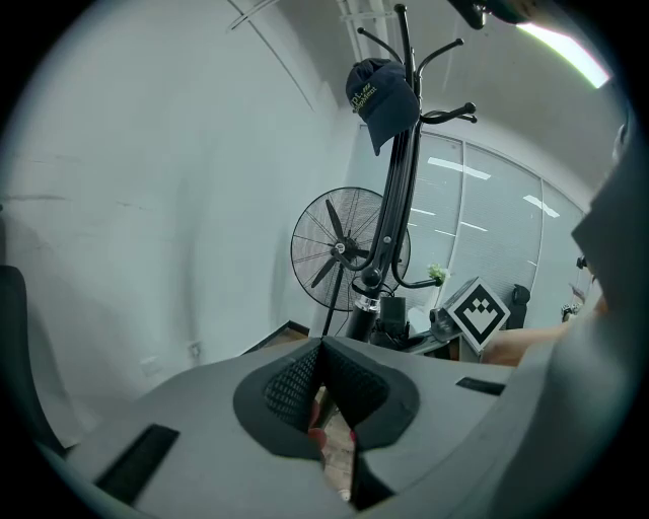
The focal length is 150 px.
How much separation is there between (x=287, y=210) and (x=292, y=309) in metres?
1.07

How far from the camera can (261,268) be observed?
1054mm

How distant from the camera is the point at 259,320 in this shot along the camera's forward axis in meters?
1.17

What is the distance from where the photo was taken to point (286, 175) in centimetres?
102.4

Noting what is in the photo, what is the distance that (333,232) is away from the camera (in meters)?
0.99

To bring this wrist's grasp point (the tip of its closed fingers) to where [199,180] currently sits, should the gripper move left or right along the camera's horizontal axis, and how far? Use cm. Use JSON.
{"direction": "left", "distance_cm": 55.1}

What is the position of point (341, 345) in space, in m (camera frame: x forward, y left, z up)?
(0.090, -0.011, -0.054)

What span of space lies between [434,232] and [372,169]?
0.82 m

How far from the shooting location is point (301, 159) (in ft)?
3.65

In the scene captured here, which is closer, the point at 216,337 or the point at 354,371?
the point at 354,371

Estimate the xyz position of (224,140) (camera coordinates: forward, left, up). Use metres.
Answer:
(0.541, 0.474, 0.571)

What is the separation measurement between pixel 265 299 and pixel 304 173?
3.649 ft

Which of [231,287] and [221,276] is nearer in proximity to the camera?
[221,276]

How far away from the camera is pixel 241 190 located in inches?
29.07

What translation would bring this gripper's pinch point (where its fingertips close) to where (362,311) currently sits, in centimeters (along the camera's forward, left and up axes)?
(16.6, -6.4, -4.5)

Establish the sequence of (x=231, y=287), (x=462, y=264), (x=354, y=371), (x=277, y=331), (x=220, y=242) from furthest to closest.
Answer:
1. (x=277, y=331)
2. (x=462, y=264)
3. (x=231, y=287)
4. (x=220, y=242)
5. (x=354, y=371)

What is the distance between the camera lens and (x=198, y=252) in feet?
1.97

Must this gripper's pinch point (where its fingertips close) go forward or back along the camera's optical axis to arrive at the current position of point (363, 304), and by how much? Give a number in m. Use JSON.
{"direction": "forward", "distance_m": 0.169}

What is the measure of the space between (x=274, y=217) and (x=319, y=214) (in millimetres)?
328

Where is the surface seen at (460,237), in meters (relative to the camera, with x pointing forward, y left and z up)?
(1.089, -1.215, 0.198)

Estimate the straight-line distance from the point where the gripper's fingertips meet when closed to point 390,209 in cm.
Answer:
23.2

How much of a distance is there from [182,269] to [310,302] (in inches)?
48.61

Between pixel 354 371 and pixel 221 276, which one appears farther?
pixel 221 276

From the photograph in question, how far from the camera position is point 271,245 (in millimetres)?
1095

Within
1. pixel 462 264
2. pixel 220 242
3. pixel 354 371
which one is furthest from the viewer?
pixel 462 264

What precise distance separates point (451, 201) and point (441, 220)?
21.8cm

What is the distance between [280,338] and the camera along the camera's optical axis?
1.49m
